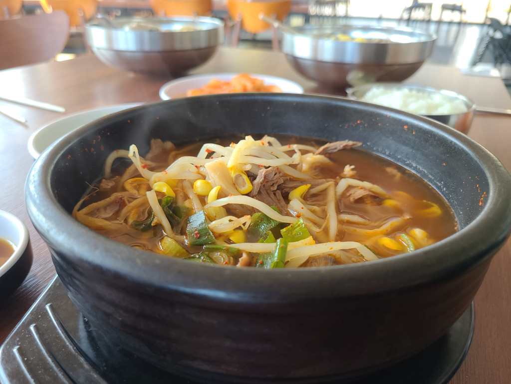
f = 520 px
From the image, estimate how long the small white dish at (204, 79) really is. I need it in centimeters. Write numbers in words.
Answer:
fourteen centimetres
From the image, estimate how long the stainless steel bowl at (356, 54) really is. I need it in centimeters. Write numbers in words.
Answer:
fifteen centimetres
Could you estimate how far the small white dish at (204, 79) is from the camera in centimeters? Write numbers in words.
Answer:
fifty-five centimetres
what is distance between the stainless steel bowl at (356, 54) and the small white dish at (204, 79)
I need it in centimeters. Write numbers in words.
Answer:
sixteen centimetres
